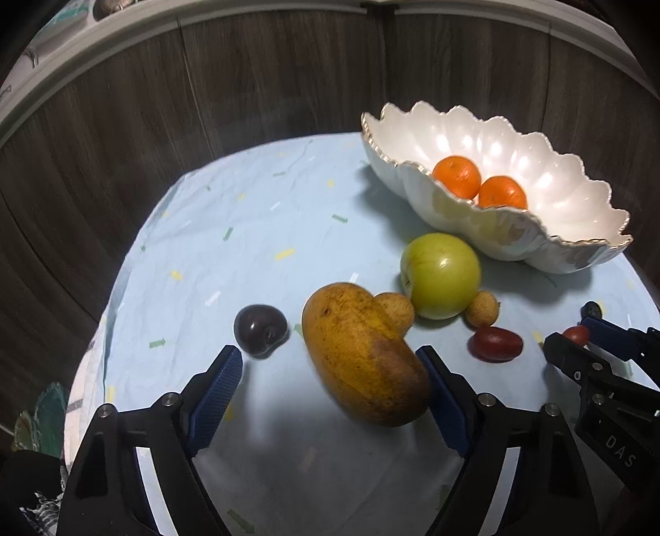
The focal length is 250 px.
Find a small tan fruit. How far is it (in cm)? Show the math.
Position in the image: (398, 309)
Endpoints: (385, 292), (412, 326)
Size in pixels = √((412 - 385)² + (326 - 292)²) = 43 px
Actual size ≈ 2.3 cm
Depth = focal length × actual size / size in pixels = 250 × 2.3 / 43 = 13.4 cm
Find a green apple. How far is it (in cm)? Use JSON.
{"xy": [441, 274], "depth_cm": 11.7}
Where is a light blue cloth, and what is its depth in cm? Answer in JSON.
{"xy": [248, 231], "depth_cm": 21.0}
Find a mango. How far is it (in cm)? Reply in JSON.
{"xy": [363, 359], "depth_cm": 8.6}
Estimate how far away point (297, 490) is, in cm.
8.6
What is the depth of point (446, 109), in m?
0.409
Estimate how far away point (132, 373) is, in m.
0.125
